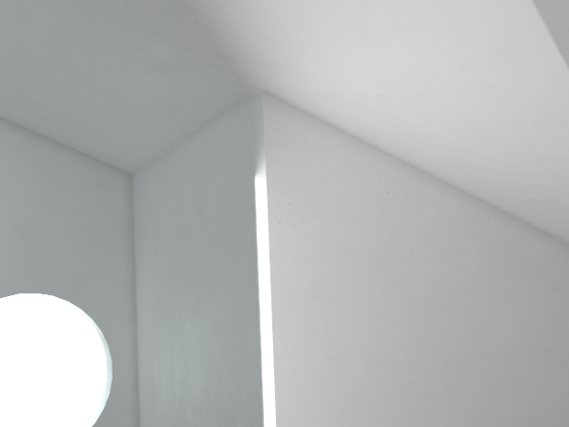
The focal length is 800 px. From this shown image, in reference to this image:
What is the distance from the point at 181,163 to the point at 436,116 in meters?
2.38

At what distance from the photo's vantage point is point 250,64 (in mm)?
3748

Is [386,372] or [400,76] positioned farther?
[386,372]

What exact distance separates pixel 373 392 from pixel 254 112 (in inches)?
61.3

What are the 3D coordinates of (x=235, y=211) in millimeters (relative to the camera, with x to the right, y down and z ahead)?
(-268, -12, 4422)

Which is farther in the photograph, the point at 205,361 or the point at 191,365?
the point at 191,365

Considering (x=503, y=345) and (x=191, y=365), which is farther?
(x=191, y=365)

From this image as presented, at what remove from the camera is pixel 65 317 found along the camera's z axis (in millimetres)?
10632

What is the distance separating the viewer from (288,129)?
4037mm

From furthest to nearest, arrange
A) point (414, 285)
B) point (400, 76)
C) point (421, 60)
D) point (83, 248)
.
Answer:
point (83, 248), point (414, 285), point (400, 76), point (421, 60)

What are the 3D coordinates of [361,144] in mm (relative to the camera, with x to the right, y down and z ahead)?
(402, -356, 4185)

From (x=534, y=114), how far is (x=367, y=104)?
81cm

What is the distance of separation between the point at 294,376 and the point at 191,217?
168 cm

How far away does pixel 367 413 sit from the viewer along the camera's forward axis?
4.07 m

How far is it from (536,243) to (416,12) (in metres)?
2.20

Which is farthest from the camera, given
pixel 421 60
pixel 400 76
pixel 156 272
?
pixel 156 272

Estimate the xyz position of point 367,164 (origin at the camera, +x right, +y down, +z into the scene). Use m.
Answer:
(0.44, -0.25, 4.19)

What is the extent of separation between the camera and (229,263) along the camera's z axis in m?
4.54

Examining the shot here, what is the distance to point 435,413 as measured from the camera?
4216mm

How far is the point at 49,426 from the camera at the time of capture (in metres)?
9.48

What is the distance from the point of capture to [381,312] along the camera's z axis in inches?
163

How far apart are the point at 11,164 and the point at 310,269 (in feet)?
12.1

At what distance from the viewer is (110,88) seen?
16.0ft
